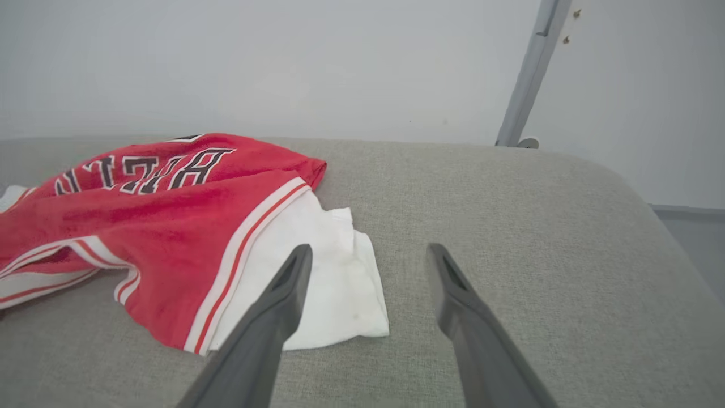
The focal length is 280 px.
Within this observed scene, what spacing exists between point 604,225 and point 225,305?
36.0 centimetres

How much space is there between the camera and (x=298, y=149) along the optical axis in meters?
0.37

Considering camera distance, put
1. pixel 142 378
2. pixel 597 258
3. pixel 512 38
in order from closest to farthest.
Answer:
pixel 142 378 → pixel 597 258 → pixel 512 38

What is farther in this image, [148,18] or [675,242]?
[148,18]

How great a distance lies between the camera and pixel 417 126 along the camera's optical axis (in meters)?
0.54

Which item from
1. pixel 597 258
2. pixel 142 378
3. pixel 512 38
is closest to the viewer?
pixel 142 378

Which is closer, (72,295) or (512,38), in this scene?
(72,295)

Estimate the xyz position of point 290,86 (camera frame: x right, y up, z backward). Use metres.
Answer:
(-0.127, 0.211, -0.505)

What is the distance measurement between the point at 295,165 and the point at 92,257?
17.3 cm

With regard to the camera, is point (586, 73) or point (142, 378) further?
point (586, 73)

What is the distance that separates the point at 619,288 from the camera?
0.754 feet

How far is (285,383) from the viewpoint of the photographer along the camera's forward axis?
187mm

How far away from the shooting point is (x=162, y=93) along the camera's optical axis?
53.3cm

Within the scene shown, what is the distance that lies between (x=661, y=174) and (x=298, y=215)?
86.3 cm

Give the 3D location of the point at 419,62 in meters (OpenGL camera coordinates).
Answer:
(0.096, 0.232, -0.457)

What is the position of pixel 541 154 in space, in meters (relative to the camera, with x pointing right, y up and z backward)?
(0.236, 0.064, -0.364)

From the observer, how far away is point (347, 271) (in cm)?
22.1

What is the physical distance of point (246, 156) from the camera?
26.4cm

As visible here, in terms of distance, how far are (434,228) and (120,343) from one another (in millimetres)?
269

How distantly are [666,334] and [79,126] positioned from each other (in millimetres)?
1008

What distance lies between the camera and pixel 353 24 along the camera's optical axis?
0.42m

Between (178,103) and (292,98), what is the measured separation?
23.5 centimetres

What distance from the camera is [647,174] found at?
2.093ft
